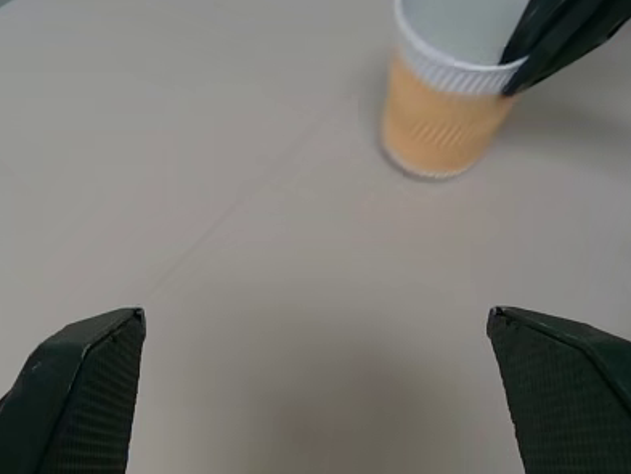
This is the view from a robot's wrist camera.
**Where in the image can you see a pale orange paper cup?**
(437, 110)

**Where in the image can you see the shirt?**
Not in the image

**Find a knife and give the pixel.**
Knife not found

